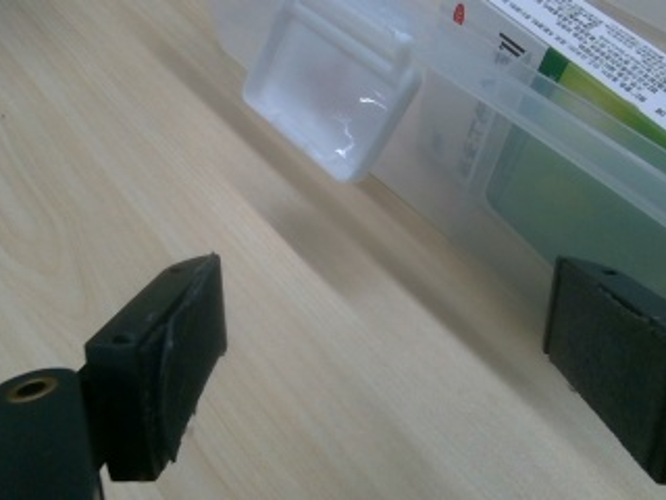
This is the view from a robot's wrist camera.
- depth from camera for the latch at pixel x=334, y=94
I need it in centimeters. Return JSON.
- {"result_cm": 16.9}
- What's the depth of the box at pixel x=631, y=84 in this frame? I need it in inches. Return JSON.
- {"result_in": 5.2}
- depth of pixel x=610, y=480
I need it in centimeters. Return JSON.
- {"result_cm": 16.7}
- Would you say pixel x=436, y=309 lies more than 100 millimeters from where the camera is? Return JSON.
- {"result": true}
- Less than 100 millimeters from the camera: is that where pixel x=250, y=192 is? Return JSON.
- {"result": false}
